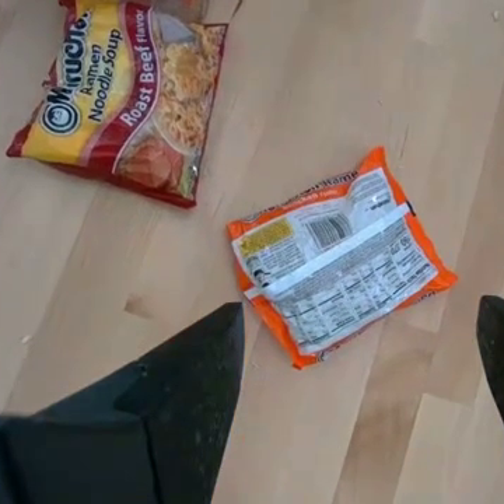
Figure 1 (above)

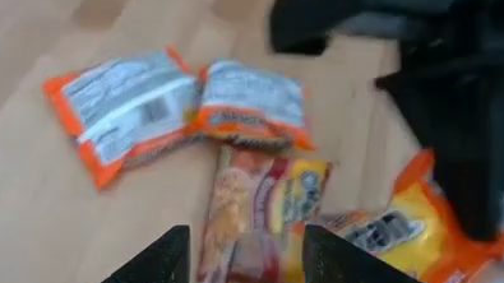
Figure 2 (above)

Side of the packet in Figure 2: left.
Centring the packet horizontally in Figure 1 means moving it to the left.
